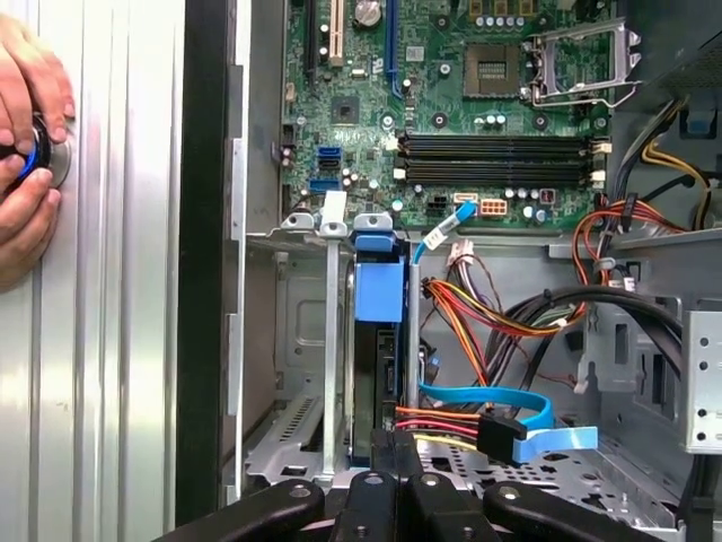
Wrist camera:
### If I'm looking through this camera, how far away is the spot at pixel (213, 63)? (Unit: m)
0.19

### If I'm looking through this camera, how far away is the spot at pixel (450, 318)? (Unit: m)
0.29

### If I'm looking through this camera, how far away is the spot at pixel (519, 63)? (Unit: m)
0.34

